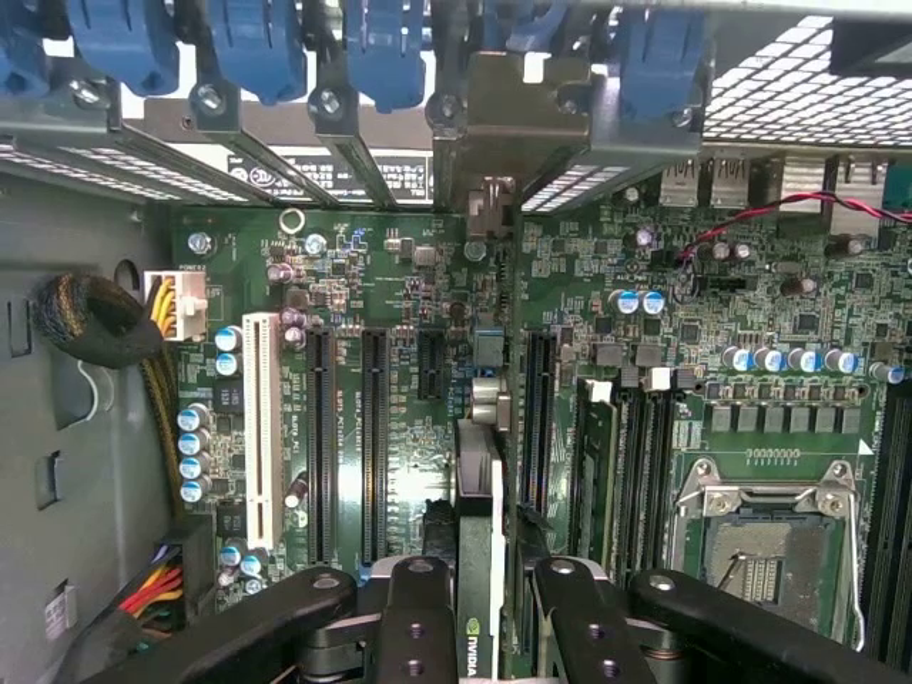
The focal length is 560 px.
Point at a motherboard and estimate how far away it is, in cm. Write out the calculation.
Position in the image: (681, 412)
Edge pixels: (186, 445), (882, 424)
Span in pixels = sqrt((882 - 186)^2 + (445 - 424)^2) = 696 px
True span: about 26.9 cm
Distance from the camera = focal length * true span / span in pixels = 560 * 26.9 / 696 = 21.6 cm
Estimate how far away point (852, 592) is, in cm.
22.7
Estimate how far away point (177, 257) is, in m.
0.202
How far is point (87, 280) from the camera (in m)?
0.155
